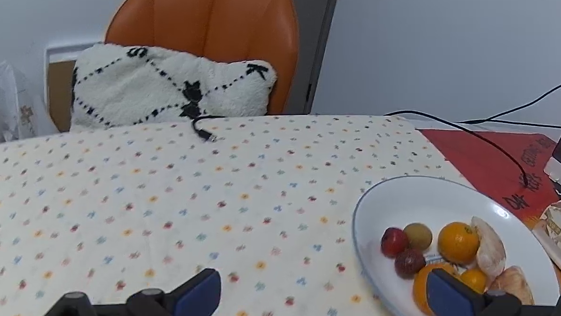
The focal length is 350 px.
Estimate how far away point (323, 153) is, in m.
0.430
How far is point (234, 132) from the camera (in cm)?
42.8
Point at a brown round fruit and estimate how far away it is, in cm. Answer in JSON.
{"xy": [419, 235], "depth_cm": 30.1}
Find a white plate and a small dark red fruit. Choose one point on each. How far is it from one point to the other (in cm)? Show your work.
White plate: pixel (401, 200), depth ≈ 34.1 cm
Small dark red fruit: pixel (395, 241), depth ≈ 29.3 cm
Difference across the image ≈ 3.6 cm
Depth difference = 34.1 - 29.3 = 4.8 cm
Total distance = sqrt(difference across the image^2 + depth difference^2) = sqrt(3.6^2 + 4.8^2) = 6.0 cm
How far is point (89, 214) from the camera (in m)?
0.268
